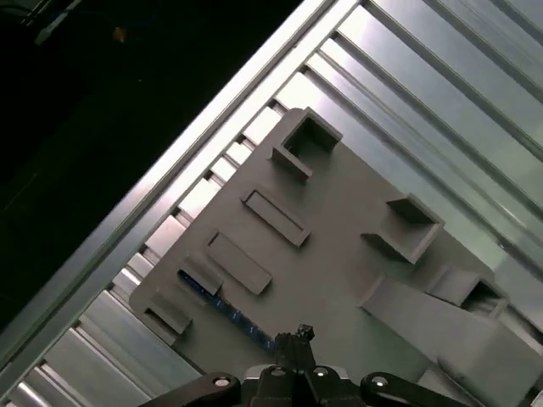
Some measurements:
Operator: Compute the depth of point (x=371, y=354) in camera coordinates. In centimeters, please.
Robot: 26.3
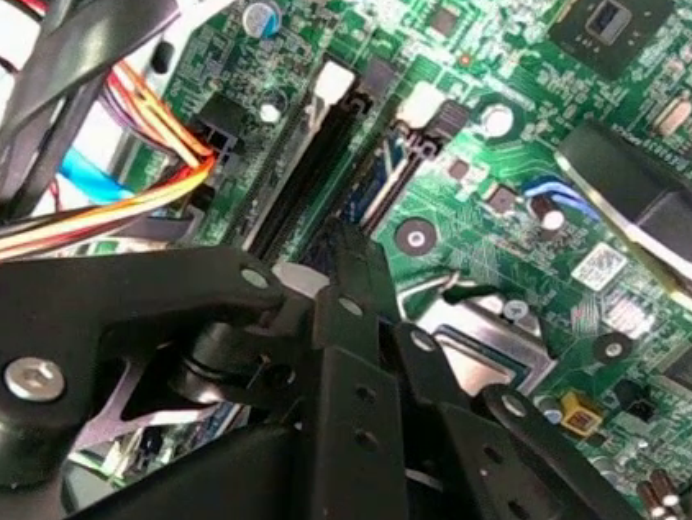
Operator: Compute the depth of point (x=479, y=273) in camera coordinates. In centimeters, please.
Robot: 19.8
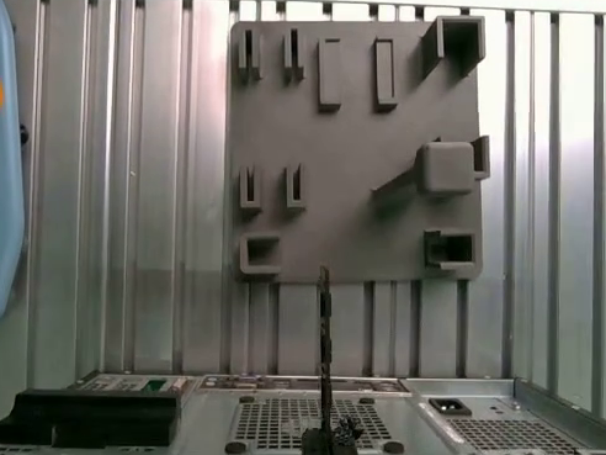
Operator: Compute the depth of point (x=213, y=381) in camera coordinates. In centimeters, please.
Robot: 36.7
